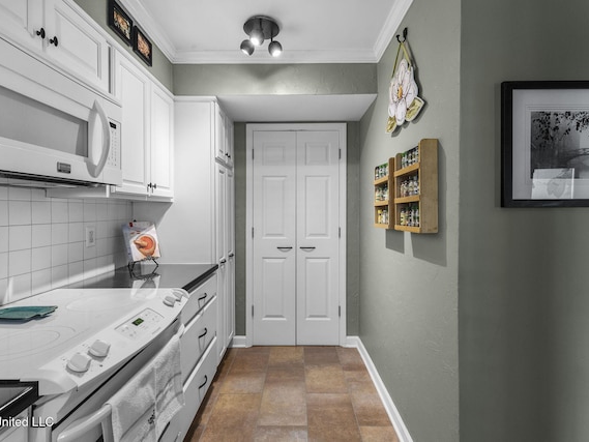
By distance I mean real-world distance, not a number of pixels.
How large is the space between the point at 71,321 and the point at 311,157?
2.54m

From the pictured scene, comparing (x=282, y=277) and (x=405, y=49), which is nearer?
(x=405, y=49)

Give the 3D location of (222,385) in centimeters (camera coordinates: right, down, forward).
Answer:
(-56, 126, 264)

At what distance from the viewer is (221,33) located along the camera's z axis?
2.39m

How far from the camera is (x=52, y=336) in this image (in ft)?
3.62

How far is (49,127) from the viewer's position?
1212 millimetres

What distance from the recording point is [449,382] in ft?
4.62

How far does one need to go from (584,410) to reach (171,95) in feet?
9.67

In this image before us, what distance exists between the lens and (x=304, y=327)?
3.42 m

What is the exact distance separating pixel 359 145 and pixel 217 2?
1818 mm

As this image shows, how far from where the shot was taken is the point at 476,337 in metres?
1.33

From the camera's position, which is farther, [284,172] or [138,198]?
[284,172]

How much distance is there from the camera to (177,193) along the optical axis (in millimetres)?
2637

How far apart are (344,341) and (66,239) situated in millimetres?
2561

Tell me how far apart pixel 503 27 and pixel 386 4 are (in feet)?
3.16

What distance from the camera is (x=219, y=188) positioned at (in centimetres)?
281

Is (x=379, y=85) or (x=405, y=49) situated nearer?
(x=405, y=49)

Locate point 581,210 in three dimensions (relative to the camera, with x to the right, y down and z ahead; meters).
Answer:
(1.11, -0.04, 1.33)

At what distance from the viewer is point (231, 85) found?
8.78 feet

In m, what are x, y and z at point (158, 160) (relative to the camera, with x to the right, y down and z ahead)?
(-0.94, -0.42, 2.38)

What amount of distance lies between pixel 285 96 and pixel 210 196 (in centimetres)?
97

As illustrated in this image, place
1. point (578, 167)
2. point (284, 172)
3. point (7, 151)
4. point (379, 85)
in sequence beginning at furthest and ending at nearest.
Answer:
1. point (284, 172)
2. point (379, 85)
3. point (578, 167)
4. point (7, 151)

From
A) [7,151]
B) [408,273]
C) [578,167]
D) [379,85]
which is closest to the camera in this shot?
[7,151]
